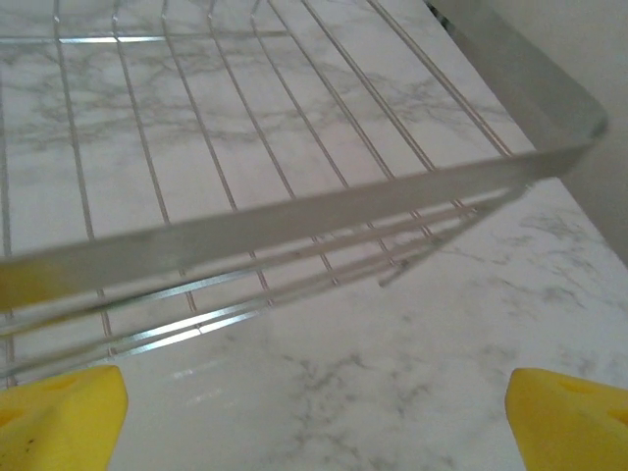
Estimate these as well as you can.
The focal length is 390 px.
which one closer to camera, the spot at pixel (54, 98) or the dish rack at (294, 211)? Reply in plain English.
Between the spot at pixel (54, 98) and the dish rack at (294, 211), the lens is nearest to the dish rack at (294, 211).
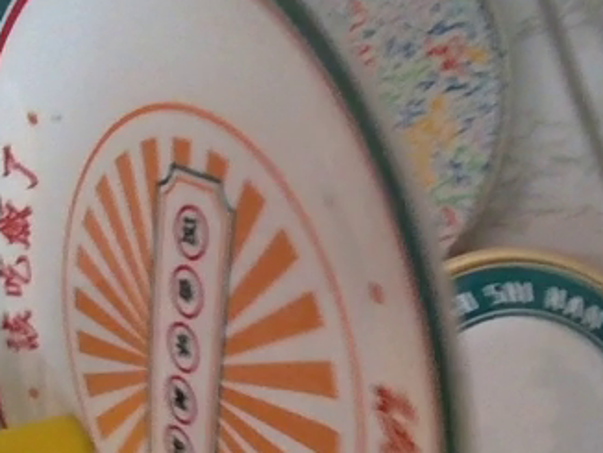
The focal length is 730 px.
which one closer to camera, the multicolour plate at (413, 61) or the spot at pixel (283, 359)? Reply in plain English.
Between the multicolour plate at (413, 61) and the spot at pixel (283, 359), the lens is nearest to the spot at pixel (283, 359).
